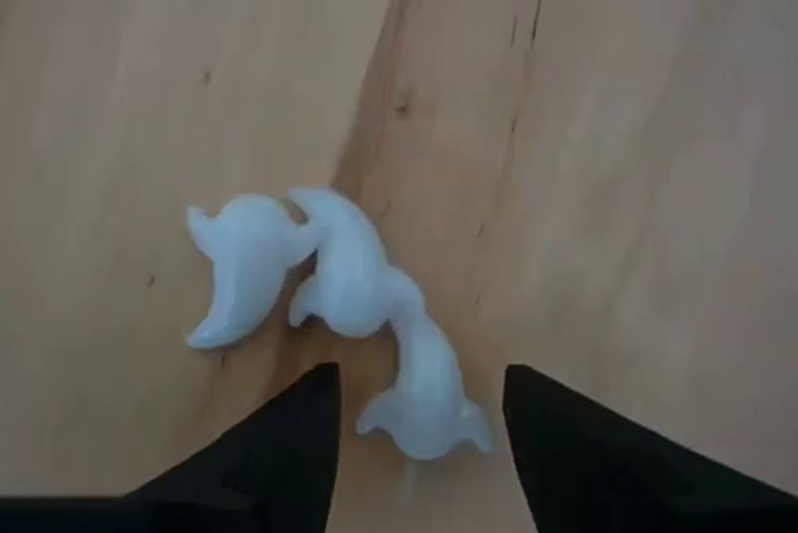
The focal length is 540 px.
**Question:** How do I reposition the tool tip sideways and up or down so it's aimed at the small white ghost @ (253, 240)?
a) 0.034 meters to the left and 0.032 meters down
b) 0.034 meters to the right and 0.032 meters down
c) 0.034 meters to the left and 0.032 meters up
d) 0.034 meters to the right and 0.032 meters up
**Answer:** c) 0.034 meters to the left and 0.032 meters up

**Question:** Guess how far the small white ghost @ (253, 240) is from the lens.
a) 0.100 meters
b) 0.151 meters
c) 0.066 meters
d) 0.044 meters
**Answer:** a) 0.100 meters

